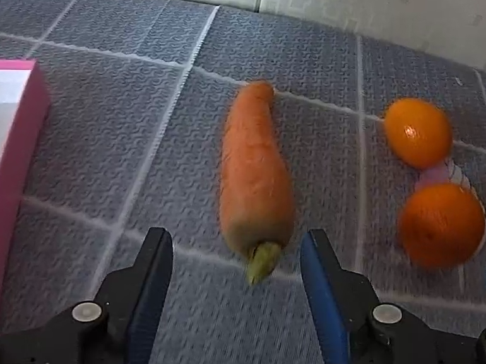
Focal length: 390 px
Measured across, the carrot comes to 3cm.
Between the carrot and the grey mat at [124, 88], the nearer to the camera turns out to be the carrot.
The distance from the camera to the pink tray is 16cm.
